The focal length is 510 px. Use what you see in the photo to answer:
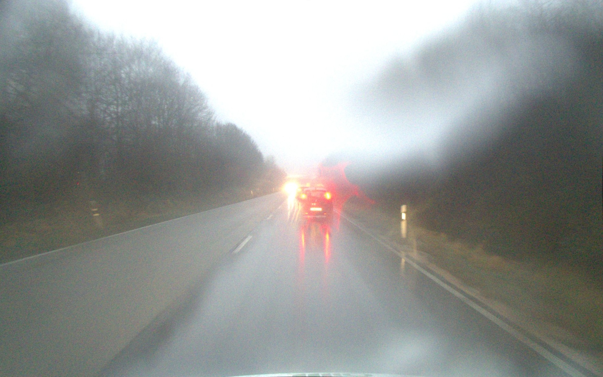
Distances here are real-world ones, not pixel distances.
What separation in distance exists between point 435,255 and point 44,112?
15.7 meters

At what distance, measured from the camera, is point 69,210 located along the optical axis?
1982 centimetres

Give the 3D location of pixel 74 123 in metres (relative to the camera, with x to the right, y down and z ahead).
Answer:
(-10.51, -2.69, 23.01)

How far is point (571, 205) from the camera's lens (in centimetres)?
1764

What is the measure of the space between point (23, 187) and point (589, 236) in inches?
735

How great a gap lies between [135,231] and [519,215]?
1331cm

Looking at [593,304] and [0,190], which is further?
[0,190]

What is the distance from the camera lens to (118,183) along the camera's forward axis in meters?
25.9

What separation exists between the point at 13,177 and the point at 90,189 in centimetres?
574

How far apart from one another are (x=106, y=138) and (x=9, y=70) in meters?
8.31

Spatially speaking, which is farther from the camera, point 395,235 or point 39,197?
point 39,197

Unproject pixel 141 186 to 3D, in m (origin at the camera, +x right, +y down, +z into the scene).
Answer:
(-9.88, 0.04, 30.31)

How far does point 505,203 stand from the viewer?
19.6 m

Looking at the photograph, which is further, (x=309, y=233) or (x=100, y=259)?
(x=309, y=233)

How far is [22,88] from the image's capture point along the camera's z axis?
17.7 metres

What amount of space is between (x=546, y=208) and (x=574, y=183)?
3.66ft

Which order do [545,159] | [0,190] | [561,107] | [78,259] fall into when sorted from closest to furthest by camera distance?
[78,259] < [545,159] < [0,190] < [561,107]

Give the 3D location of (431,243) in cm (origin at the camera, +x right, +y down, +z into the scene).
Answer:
(325, 144, 1322)

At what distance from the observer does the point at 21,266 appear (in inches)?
369

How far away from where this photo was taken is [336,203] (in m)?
22.7

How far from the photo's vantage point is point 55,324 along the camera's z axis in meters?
5.64

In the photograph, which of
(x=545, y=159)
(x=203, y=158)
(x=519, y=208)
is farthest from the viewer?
(x=203, y=158)

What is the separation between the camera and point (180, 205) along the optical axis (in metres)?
34.7
